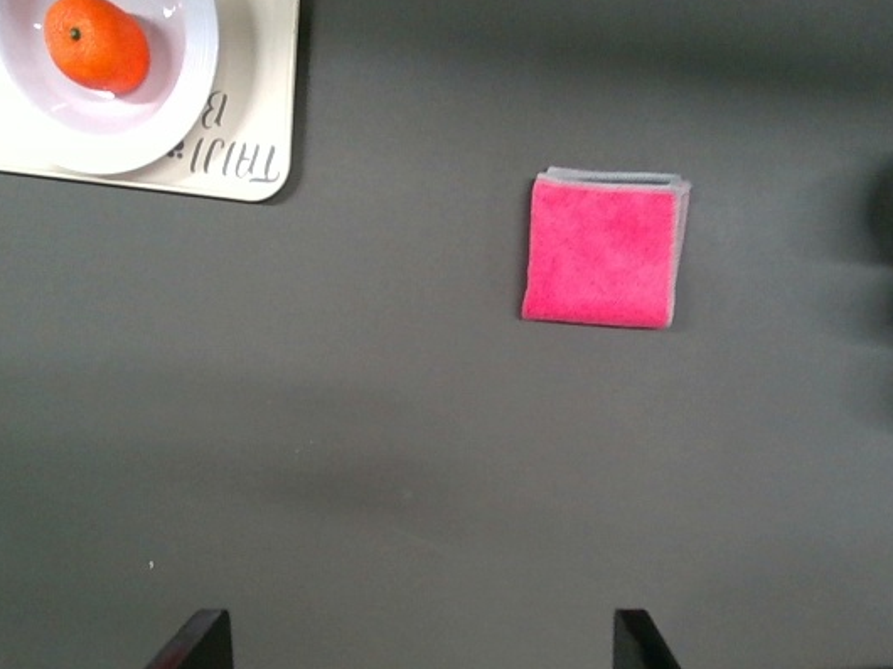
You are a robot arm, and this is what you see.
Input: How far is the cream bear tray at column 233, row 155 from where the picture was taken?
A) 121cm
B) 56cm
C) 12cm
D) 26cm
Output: B
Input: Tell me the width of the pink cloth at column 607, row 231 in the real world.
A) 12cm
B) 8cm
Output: A
